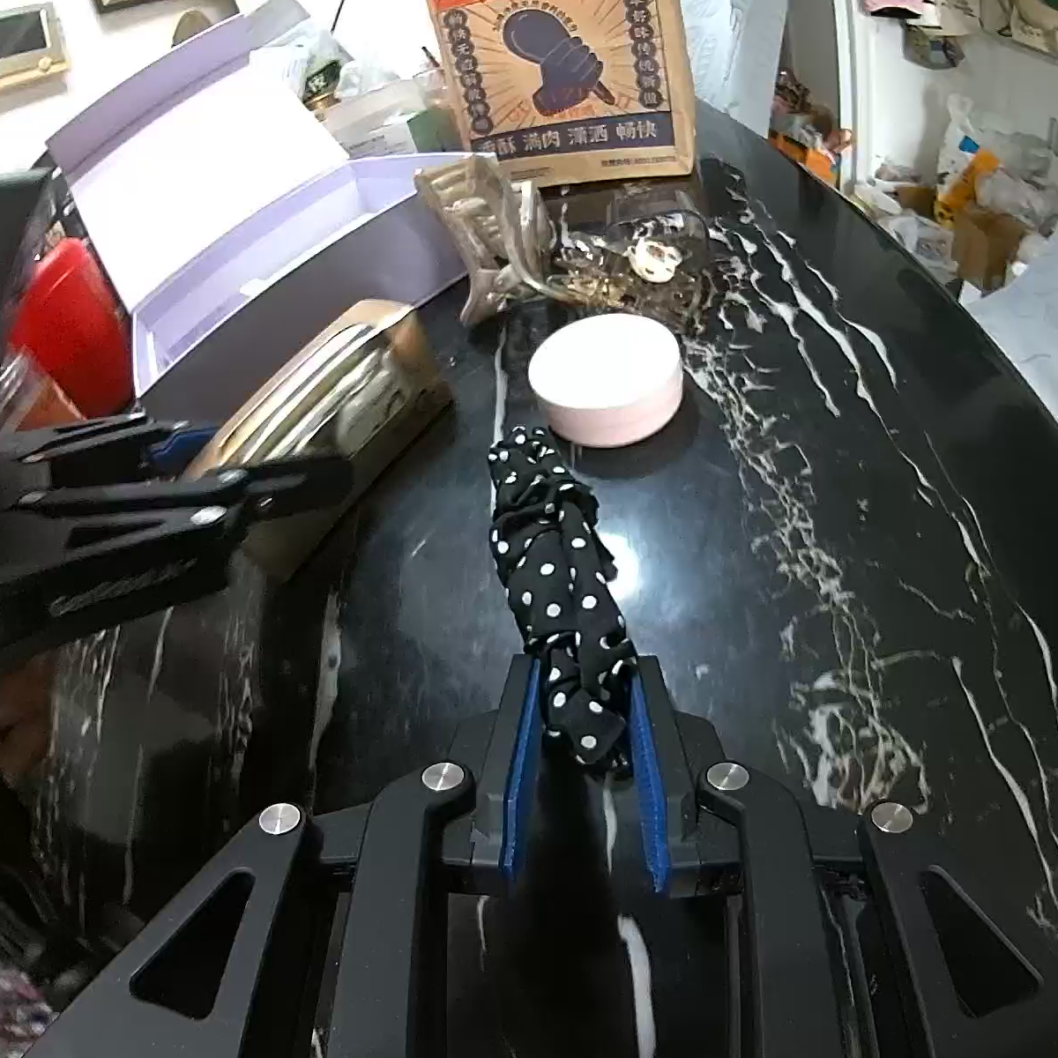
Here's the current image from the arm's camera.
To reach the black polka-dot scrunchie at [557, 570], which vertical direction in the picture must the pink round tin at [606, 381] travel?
down
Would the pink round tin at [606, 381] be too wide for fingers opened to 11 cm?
no
